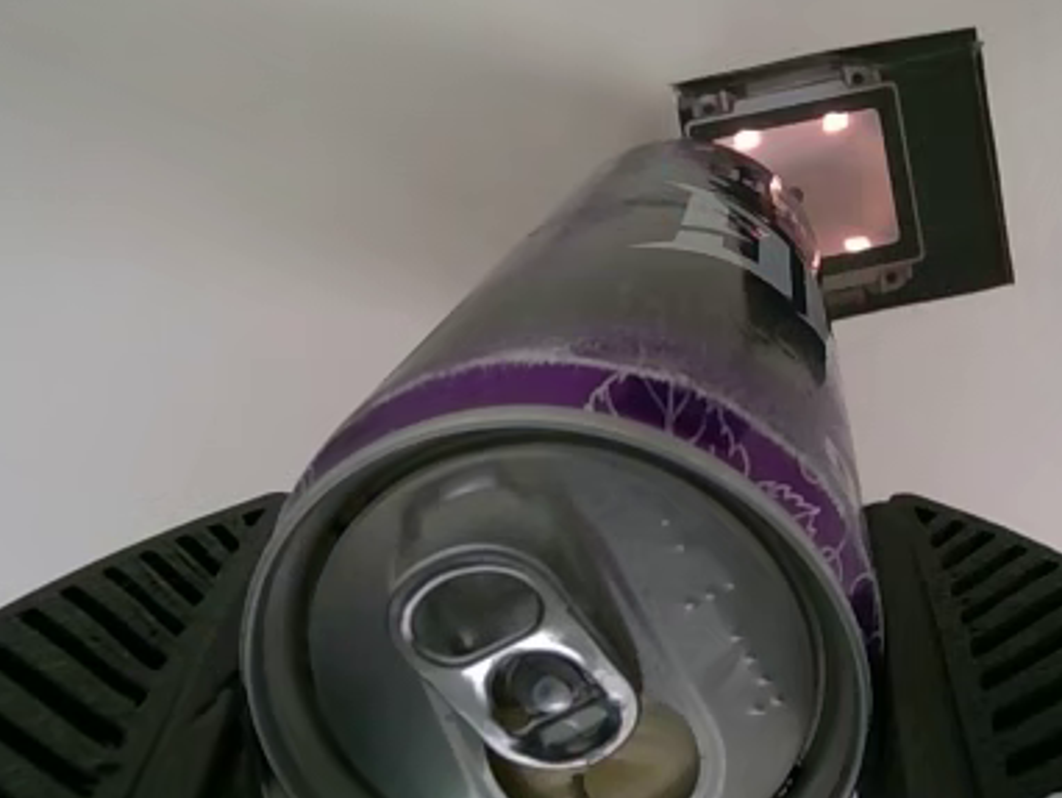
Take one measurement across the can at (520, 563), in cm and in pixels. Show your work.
True size: about 5.4 cm
Edge pixels: (248, 610), (857, 506)
Apparent size = sqrt((857 - 248)^2 + (610 - 506)^2) = 618 px
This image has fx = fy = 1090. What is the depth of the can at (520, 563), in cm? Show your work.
Depth = focal length * true size / apparent size = 1090 * 5.4 / 618 = 9.5 cm
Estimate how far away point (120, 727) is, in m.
0.085
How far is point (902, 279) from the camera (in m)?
0.253
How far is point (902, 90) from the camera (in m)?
0.246
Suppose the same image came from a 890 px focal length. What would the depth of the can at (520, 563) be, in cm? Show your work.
Depth = focal length * true size / apparent size = 890 * 5.4 / 618 = 7.8 cm
